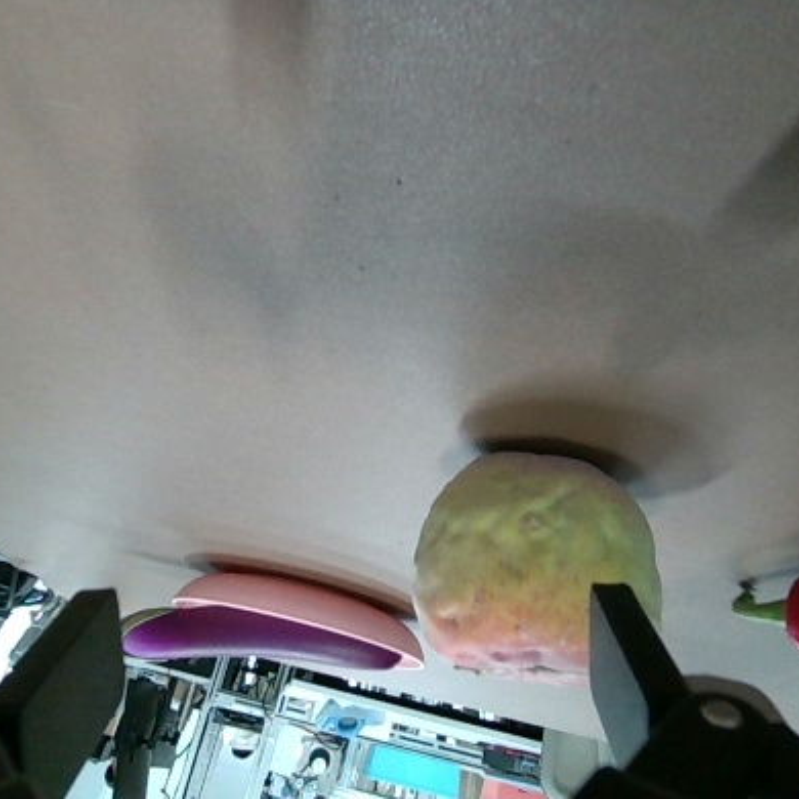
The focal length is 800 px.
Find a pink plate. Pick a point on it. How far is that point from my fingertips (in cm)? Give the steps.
Where the fingertips would meet: pixel (356, 599), depth ≈ 16.4 cm
Pink plate: pixel (304, 603), depth ≈ 54.1 cm
Ahead = object depth - fingertip depth = 54.1 - 16.4 = 37.7 cm
Right of the fingertips ≈ -6.1 cm
Down from the fingertips ≈ 14.1 cm
Straight-line distance = √(ahead² + right² + down²) = √(37.7² + (-6.1)² + 14.1²) = 40.7 cm
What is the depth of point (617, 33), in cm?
11.5
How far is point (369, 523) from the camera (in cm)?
38.8
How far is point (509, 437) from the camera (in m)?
0.26
